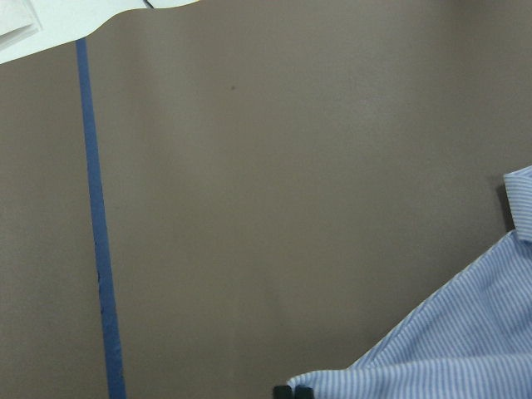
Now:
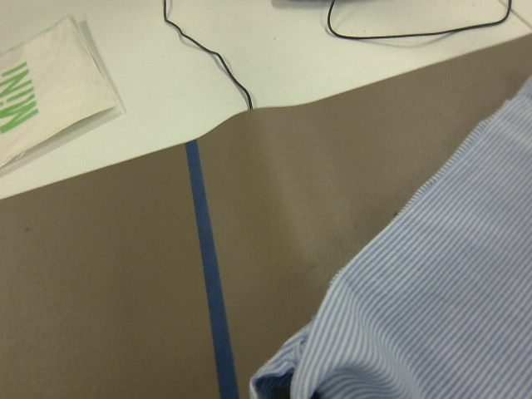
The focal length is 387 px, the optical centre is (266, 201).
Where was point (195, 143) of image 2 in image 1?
[84, 40]
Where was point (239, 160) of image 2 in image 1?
[119, 52]
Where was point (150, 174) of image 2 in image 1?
[46, 67]
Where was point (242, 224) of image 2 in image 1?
[117, 101]
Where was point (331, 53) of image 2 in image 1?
out of view
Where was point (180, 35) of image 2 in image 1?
out of view
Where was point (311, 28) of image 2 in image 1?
out of view
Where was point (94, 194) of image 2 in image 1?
out of view
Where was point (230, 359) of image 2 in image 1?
[100, 192]
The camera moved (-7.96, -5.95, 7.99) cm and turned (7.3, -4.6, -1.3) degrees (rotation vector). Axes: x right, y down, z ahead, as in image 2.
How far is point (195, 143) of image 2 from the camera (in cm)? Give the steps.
In image 1: (84, 40)
Lens distortion: small
Corrected for the turn = (84, 40) rotated by (-7.3, 4.6, 1.3) degrees = (130, 96)
Shift in x = 130 − 195 = -65 px
Pixels from centre = 130 − 266 = -136 px
Depth = (focal length × move right − pixels from centre × move ahead) ÷ shift = (387 × (-7.96) − (-136) × 7.99) ÷ (-65) = (-3080.52 − (-1086.64)) ÷ (-65) = -1993.88 ÷ (-65) = 30.7 cm
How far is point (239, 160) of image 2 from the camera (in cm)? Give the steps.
In image 1: (119, 52)
Lens distortion: small
Corrected for the turn = (119, 52) rotated by (-7.3, 4.6, 1.3) degrees = (161, 107)
Shift in x = 161 − 239 = -78 px
Pixels from centre = 161 − 266 = -105 px
Depth = (focal length × move right − pixels from centre × move ahead) ÷ shift = (387 × (-7.96) − (-105) × 7.99) ÷ (-78) = (-3080.52 − (-838.95)) ÷ (-78) = -2241.57 ÷ (-78) = 28.7 cm
